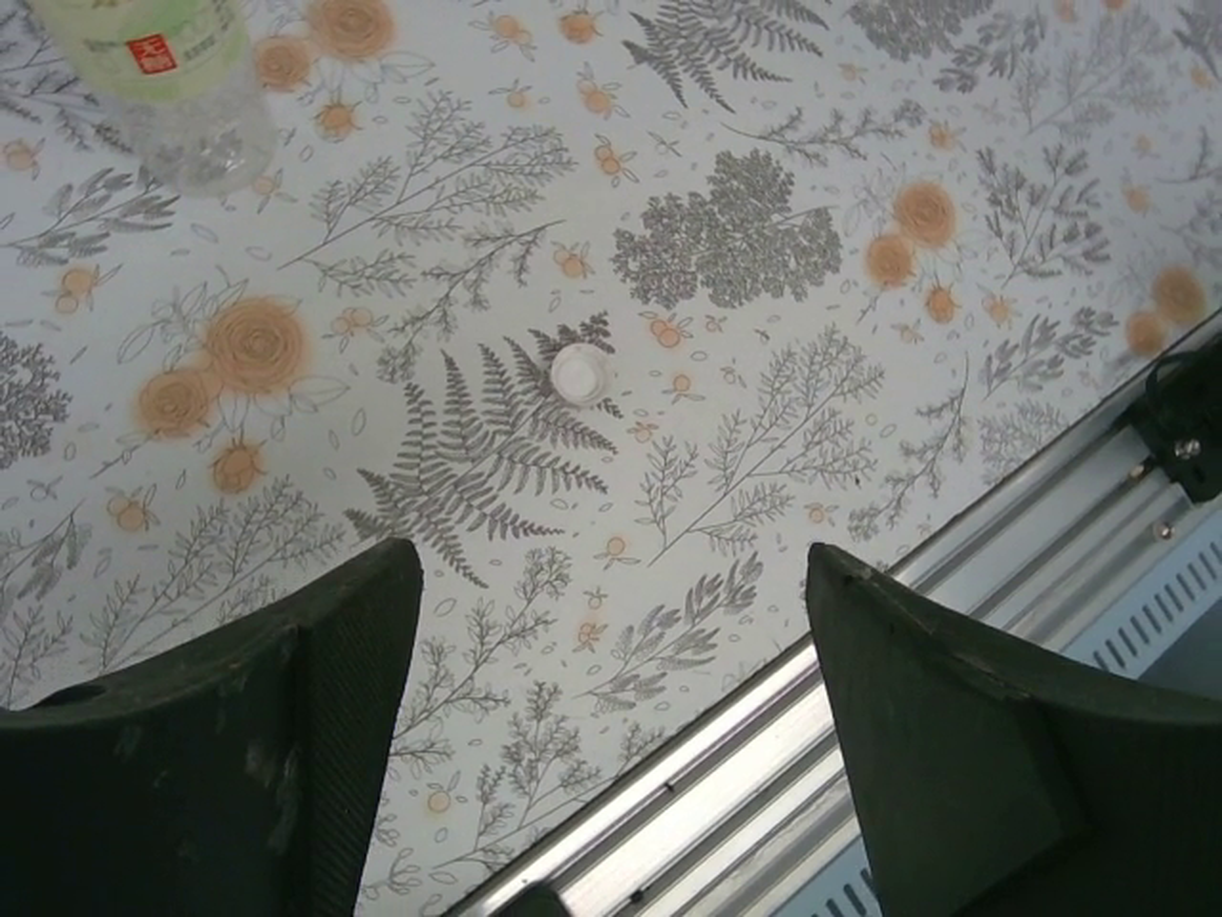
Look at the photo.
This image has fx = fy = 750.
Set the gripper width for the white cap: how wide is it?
2.9 cm
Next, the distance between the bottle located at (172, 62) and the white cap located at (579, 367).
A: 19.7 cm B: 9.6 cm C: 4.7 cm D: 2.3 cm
A
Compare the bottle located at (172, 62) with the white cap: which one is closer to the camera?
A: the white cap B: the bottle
B
